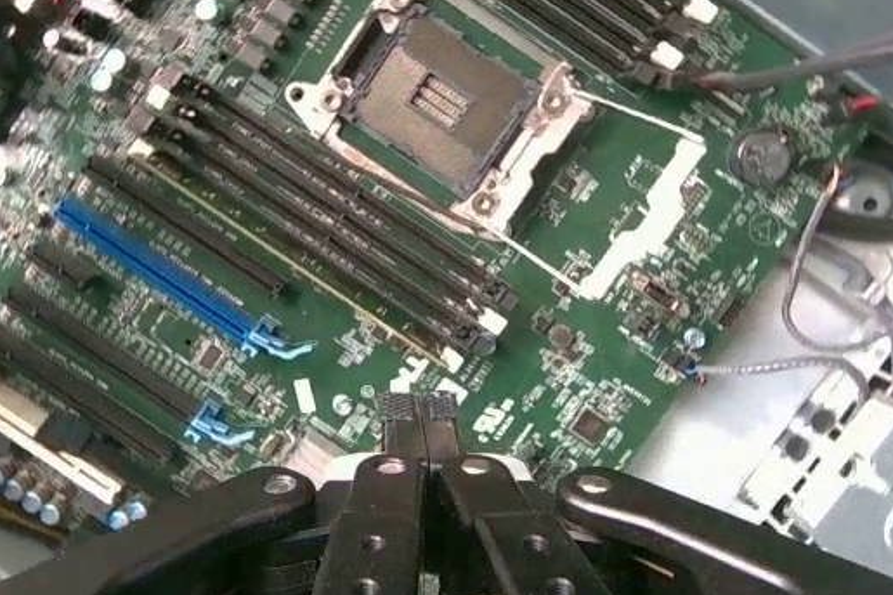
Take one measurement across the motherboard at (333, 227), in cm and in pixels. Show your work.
True size: about 28.2 cm
Edges: (44, 35), (648, 436)
Size in pixels = sqrt((648 - 44)^2 + (436 - 35)^2) = 725 px
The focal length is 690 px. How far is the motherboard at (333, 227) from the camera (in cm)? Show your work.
Depth = focal length * true size / size in pixels = 690 * 28.2 / 725 = 26.8 cm
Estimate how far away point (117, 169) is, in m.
0.268
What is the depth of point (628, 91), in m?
0.261
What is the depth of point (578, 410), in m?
0.271
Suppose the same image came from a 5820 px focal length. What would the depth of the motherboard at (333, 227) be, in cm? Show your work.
Depth = focal length * true size / size in pixels = 5820 * 28.2 / 725 = 226.4 cm
